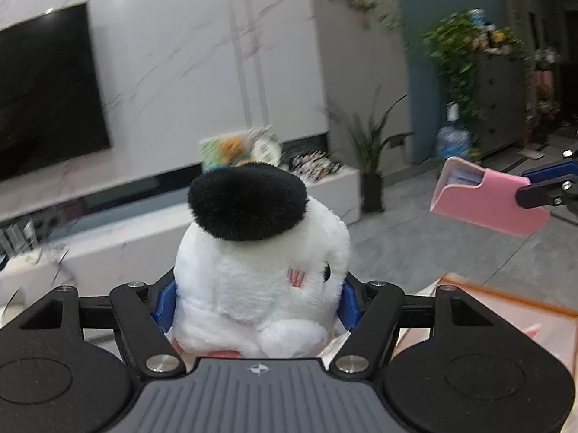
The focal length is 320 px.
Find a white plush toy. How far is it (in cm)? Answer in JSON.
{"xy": [262, 260], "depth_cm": 9.6}
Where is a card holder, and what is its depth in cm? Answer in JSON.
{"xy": [488, 203], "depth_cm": 19.9}
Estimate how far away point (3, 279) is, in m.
1.127
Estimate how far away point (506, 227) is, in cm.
20.2
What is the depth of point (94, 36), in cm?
125.7
